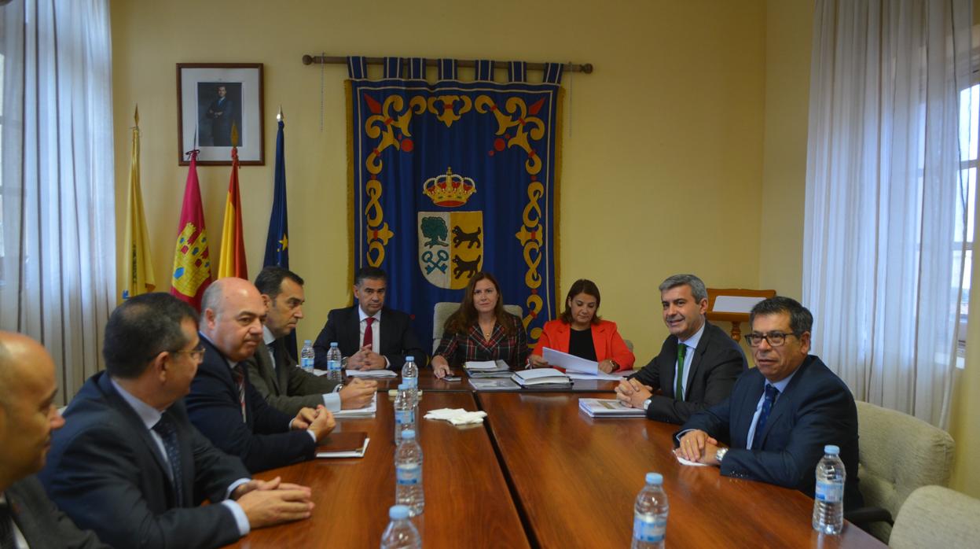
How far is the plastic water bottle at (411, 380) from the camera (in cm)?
318.0
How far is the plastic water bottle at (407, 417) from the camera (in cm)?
242.0
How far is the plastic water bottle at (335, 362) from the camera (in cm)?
360.2
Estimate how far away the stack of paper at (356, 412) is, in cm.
276.4
